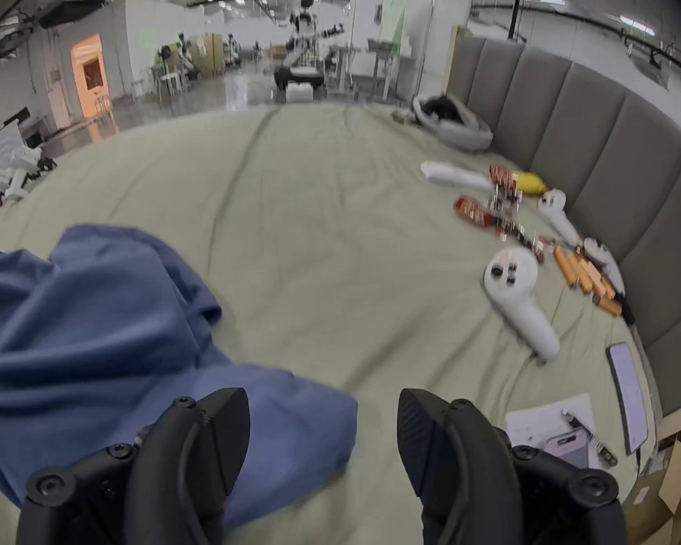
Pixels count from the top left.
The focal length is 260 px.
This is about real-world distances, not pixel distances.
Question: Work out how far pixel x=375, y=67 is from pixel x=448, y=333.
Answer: Roughly 471.3 centimeters in a straight line.

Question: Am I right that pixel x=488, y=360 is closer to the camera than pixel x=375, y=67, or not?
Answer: Yes

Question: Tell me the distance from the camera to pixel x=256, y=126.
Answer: Estimated at 54.6 centimeters.

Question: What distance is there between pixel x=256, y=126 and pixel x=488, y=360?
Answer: About 65.3 centimeters.

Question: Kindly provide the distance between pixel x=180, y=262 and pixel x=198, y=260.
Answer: Approximately 2.6 centimeters.

